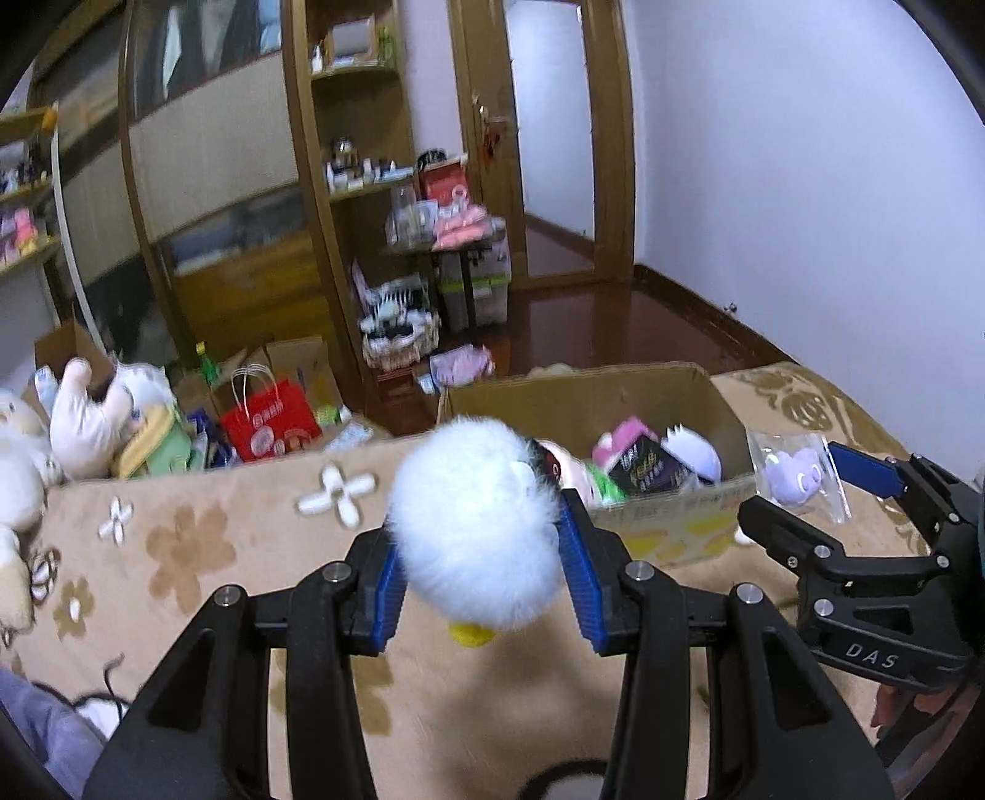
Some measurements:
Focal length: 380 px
What is the distance between the camera and the cardboard box at <569, 409>?
a: 13.7 in b: 21.1 in c: 9.0 in

a: 13.7 in

Let's figure out how wide the white fluffy plush at <473, 520> is.
a: 3.5 in b: 1.7 in

b: 1.7 in

Range to the white fluffy plush at <473, 520>?
a: 1.8 in b: 3.3 in c: 1.0 in d: 0.5 in

b: 3.3 in

